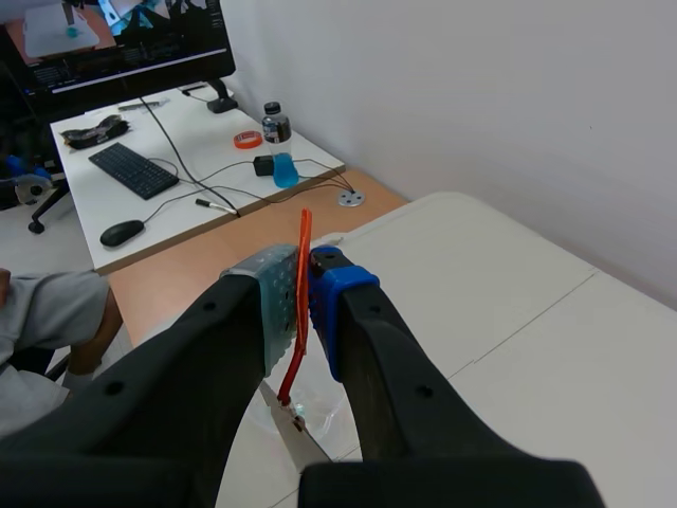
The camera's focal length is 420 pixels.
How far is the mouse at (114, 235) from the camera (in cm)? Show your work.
Actual span ≈ 10.4 cm
Endpoints: (101, 244), (139, 221)
Span in the image = √((139 − 101)² + (244 − 221)²) = 44 px
Depth = focal length × actual span ÷ span in the image = 420 × 10.4 ÷ 44 = 99.3 cm
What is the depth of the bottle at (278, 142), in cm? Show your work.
Actual span ≈ 23.2 cm
Endpoints: (273, 101), (285, 187)
Span in the image = √((285 − 273)² + (187 − 101)²) = 87 px
Depth = focal length × actual span ÷ span in the image = 420 × 23.2 ÷ 87 = 112.0 cm
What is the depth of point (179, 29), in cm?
124.7
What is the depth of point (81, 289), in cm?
118.3
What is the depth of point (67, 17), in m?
1.107
